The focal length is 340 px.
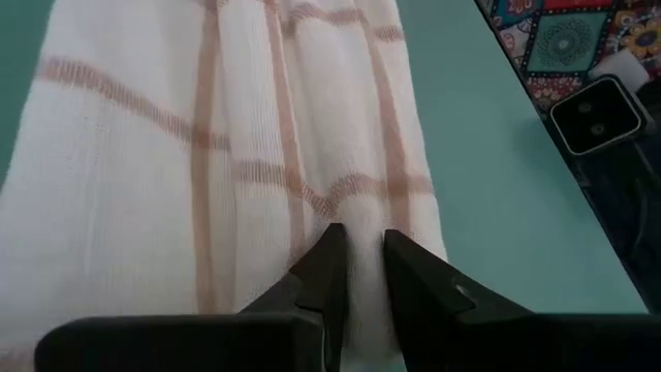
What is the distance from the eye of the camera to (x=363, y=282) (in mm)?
96

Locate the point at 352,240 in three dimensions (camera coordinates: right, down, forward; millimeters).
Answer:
(6, 15, 101)

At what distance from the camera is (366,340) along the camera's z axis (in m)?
0.09

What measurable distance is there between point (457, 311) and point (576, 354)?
0.91 inches

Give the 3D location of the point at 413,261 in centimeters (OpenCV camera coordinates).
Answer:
(1.9, 1.7, 8.1)

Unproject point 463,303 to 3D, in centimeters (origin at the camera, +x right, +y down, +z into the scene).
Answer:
(2.4, 2.1, 6.1)

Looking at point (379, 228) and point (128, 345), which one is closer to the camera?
point (128, 345)

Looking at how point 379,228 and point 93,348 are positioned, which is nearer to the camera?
point 93,348

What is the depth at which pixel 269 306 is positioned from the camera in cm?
6.1

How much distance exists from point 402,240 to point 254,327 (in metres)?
0.07

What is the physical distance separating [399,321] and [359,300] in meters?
0.01

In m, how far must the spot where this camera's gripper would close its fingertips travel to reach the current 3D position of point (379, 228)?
0.01

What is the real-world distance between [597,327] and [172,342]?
0.149ft

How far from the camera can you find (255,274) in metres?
0.10

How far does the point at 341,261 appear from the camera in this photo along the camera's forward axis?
0.08 meters

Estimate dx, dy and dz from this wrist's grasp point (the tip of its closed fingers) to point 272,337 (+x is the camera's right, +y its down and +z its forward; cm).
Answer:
(-1.7, -0.3, -7.4)

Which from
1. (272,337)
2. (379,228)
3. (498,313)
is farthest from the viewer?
(379,228)

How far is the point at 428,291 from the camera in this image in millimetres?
67

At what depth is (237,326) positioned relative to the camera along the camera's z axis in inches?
1.39

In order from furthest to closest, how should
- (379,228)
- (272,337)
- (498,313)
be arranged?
1. (379,228)
2. (498,313)
3. (272,337)

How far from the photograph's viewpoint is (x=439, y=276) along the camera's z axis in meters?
0.07

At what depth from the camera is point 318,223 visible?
0.355ft

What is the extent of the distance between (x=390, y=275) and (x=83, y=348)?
7.1cm

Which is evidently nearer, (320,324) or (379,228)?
(320,324)
